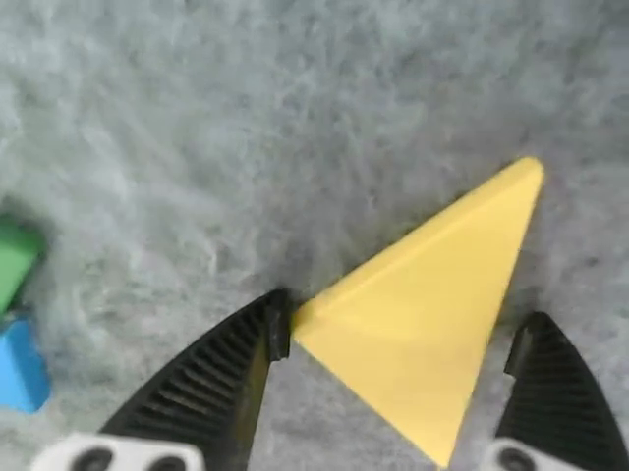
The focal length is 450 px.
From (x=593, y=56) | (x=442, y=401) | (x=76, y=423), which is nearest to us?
(x=593, y=56)

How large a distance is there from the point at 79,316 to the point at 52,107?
59mm

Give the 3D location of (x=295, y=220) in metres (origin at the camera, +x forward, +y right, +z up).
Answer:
(0.108, -0.003, 0.002)

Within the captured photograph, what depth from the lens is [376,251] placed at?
110mm

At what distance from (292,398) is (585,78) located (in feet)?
0.368

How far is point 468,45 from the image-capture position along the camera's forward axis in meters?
0.087

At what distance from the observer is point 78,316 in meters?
0.127

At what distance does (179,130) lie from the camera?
3.91 inches

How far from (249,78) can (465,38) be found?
0.044 meters

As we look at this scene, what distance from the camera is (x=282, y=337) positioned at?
11.0 centimetres

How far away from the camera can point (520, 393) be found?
89 millimetres

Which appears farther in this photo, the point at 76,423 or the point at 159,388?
the point at 76,423

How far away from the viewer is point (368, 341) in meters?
0.115

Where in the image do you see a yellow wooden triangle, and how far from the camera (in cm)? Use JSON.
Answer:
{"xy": [432, 334], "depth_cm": 11.5}

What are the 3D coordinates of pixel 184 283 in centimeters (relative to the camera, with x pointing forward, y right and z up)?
(11.9, -3.3, -1.4)

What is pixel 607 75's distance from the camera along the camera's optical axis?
88 mm

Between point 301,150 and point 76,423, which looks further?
point 76,423

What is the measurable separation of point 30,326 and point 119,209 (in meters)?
0.047
